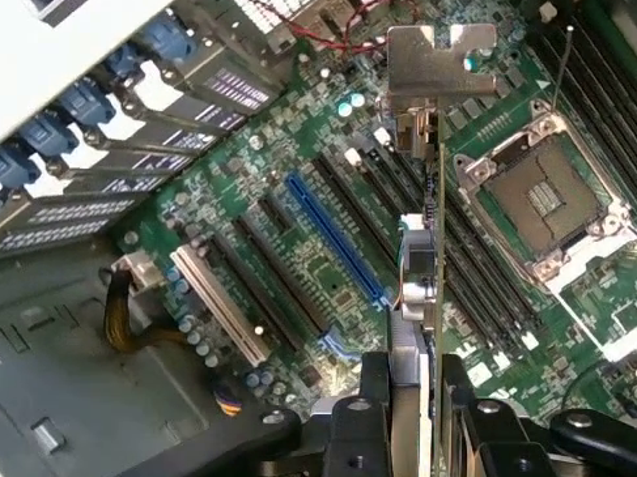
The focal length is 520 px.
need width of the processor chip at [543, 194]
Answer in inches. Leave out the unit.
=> 1.9
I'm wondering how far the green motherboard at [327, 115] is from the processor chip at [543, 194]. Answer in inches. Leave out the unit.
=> 5.4
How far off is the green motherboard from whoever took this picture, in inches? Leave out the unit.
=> 12.2
